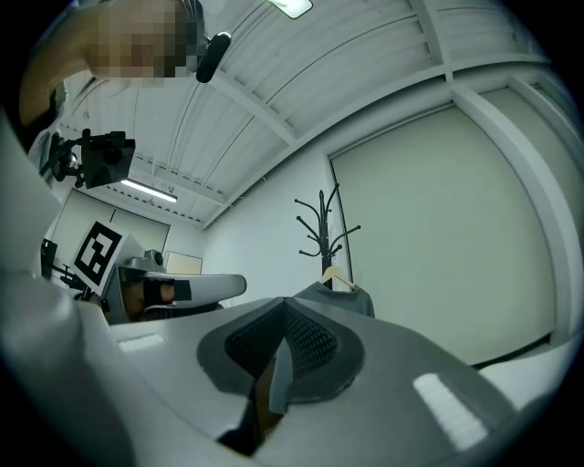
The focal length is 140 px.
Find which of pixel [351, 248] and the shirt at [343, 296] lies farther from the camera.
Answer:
Pixel [351, 248] is further.
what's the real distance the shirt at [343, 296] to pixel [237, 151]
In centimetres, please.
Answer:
~210.5 centimetres
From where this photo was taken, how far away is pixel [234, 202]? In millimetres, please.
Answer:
Approximately 2676 millimetres.
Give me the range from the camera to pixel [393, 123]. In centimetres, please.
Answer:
I'd estimate 100.7 centimetres.
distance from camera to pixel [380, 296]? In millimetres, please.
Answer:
The camera is 801 millimetres from pixel [380, 296].
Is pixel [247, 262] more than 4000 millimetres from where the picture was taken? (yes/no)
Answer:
No.
